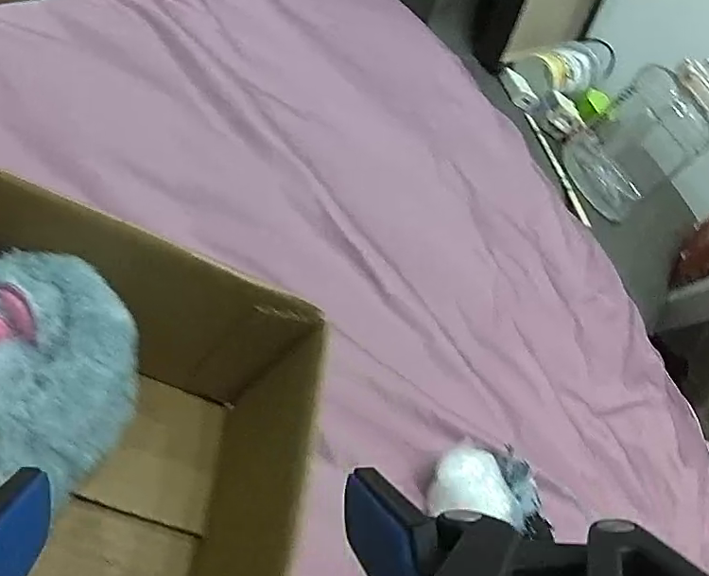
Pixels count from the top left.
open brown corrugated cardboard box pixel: (154,459)
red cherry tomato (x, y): not in view
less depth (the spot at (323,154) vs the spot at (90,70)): the spot at (90,70)
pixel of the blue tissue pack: blue tissue pack not visible
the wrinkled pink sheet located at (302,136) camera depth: 47cm
